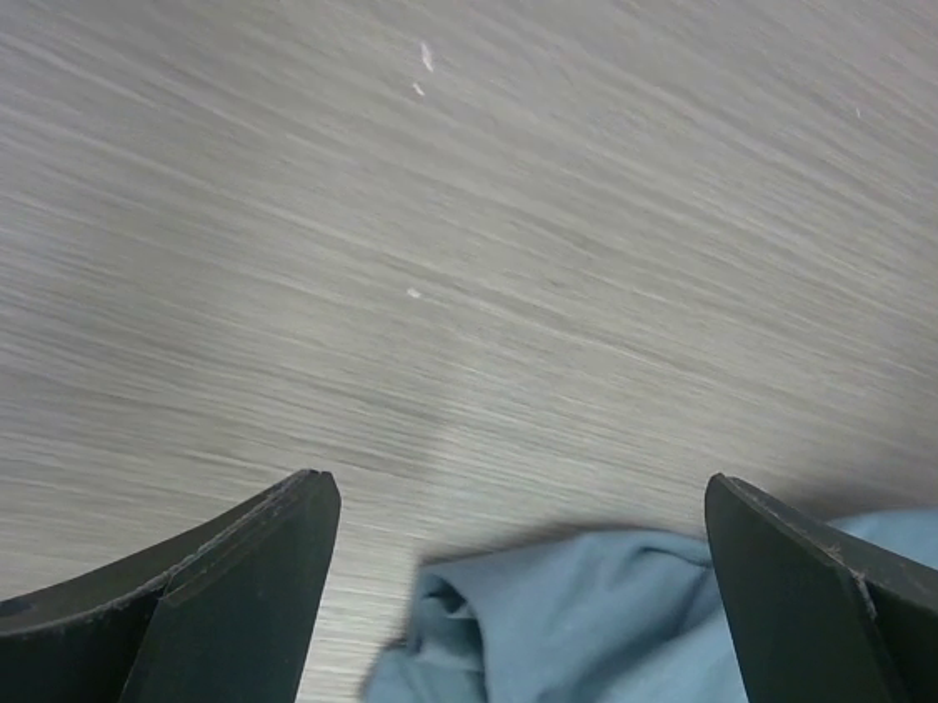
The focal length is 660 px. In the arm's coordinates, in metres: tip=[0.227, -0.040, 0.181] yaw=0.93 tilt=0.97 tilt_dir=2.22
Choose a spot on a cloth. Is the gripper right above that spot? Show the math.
Cloth: pixel (572, 667)
Where the gripper would land: (383, 455)
Error right in the picture ≈ 0.090 m
Error up in the picture ≈ -0.107 m
Picture right, in the arm's axes = (cos(yaw), sin(yaw)) = (cos(0.93), sin(0.93)) = (0.598, 0.802)
Picture up, in the arm's axes = (-sin(yaw), cos(yaw)) = (-0.802, 0.598)
Move = error right · picture right + error up · picture up = 0.090 · (0.598, 0.802) + (-0.107) · (-0.802, 0.598) = (0.140, 0.008) m
Goal = tip + move = (0.227, -0.040) + (0.140, 0.008) = (0.367, -0.032) m
Length of the move = √(0.140² + 0.008²) = 0.140 m
Lined up (within 0.02 m)? 0.140 ≥ 0.02, so no
